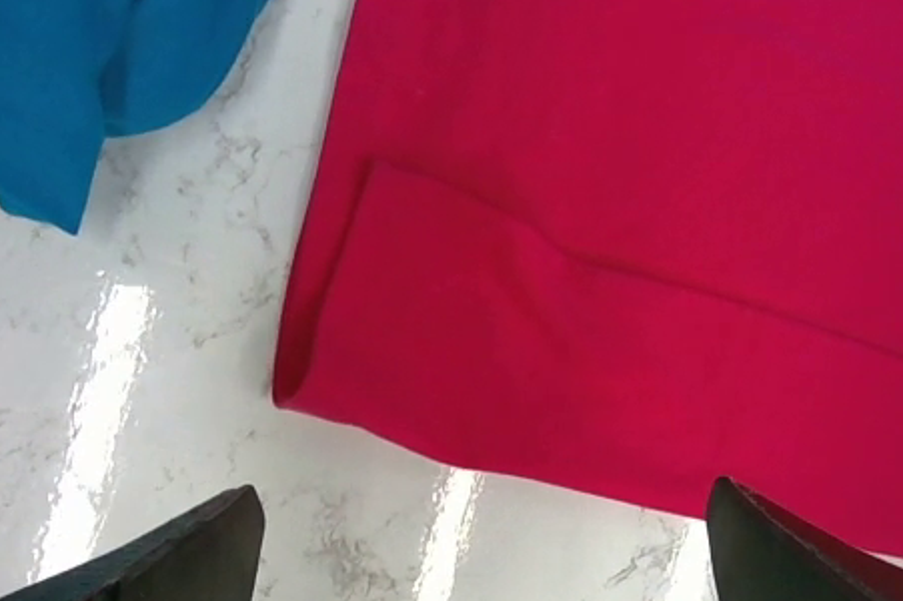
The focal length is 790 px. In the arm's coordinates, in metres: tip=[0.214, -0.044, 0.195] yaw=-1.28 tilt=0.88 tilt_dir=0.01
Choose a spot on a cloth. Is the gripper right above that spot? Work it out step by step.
Cloth: pixel (5, 43)
Spot straight below the gripper: (346, 430)
Error right in the picture ≈ -0.100 m
Error up in the picture ≈ 0.111 m
Picture right, in the arm's axes = (cos(yaw), sin(yaw)) = (cos(-1.28), sin(-1.28)) = (0.287, -0.958)
Picture up, in the arm's axes = (-sin(yaw), cos(yaw)) = (0.958, 0.287)
Move = error right × picture right + error up × picture up = -0.100 × (0.287, -0.958) + 0.111 × (0.958, 0.287) = (0.078, 0.128) m
Goal = tip + move = (0.214, -0.044) + (0.078, 0.128) = (0.292, 0.084) m
Length of the move = √(0.078² + 0.128²) = 0.150 m
Lined up (within 0.02 m)? 0.150 ≥ 0.02, so no
